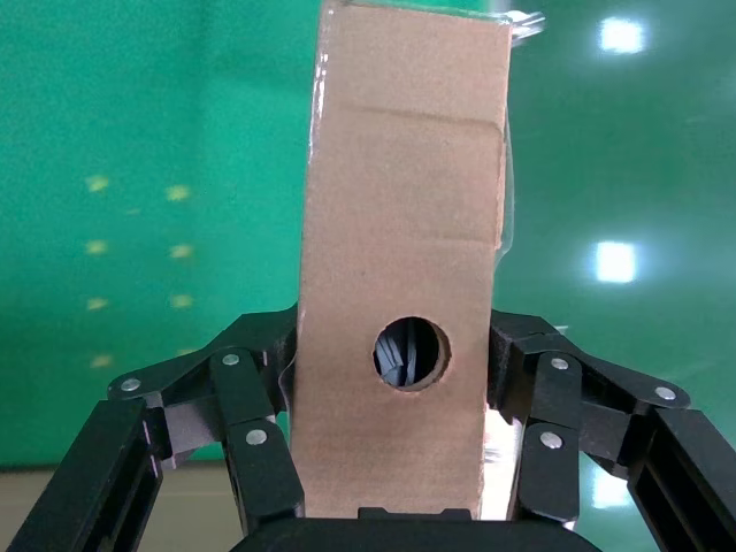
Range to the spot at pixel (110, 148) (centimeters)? approximately 51.2 centimeters
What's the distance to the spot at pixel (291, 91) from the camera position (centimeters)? approximately 57.4 centimeters
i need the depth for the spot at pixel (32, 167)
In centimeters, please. approximately 48.9 centimeters
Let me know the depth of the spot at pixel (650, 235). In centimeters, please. approximately 67.9 centimeters
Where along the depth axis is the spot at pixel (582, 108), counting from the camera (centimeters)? approximately 68.0 centimeters
